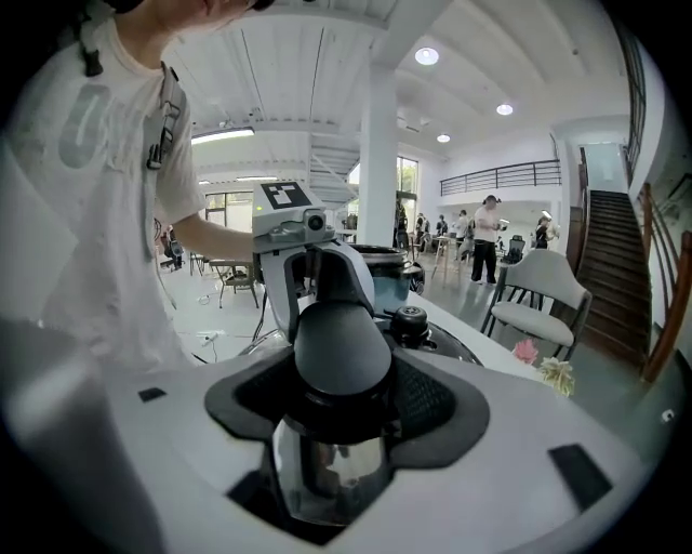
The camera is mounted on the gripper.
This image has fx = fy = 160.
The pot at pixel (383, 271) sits 11.8 in from the camera.
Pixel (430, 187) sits 240.0 in from the camera.
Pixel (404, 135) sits 186.6 in from the camera.
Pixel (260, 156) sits 132.8 in from the camera.
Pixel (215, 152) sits 107.0 in from the camera.
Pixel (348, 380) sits 2.6 in from the camera.
